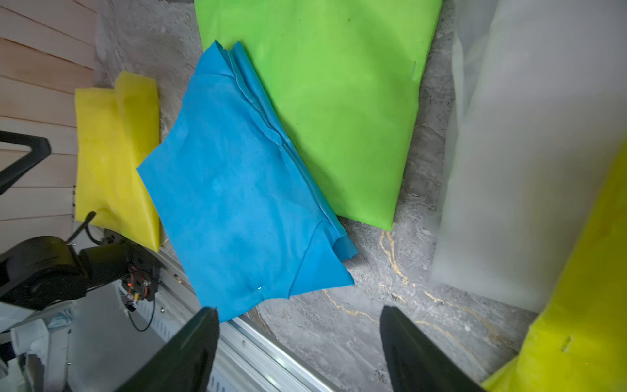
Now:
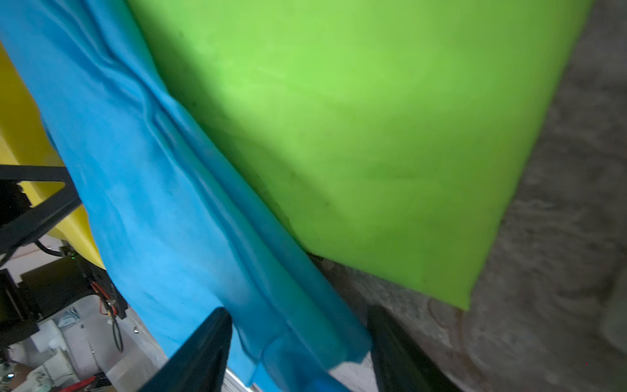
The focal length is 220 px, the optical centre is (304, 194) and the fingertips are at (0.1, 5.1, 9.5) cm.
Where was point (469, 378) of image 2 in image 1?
[398, 277]
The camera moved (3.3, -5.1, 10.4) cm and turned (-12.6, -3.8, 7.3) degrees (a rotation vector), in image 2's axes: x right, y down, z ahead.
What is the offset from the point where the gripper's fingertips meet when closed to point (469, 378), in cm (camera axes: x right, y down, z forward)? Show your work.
Match in image 1: (398, 277)
Lens distortion: small
Without the rotation = (398, 277) rotated by (12.6, 3.8, -7.3) degrees = (417, 214)
Disparity in y = 214 - 378 = -164 px
Pixels from centre = 214 - 194 = 20 px
Depth = (focal length × move down - pixels from centre × move ahead) / disparity = (220 × (-5.1) - 20 × 10.4) / (-164) = (-1122 - 208) / (-164) = -1330 / (-164) = 8.1 cm
Right of the camera ≈ 6.1 cm
Down from the camera ≈ 6.4 cm
From the fingertips = (right, down, depth) - fingertips = (6.1, 6.4, 8.1) - (0.1, 5.1, 9.5) = (6.0, 1.3, -1.4) cm
Between the fingers? no
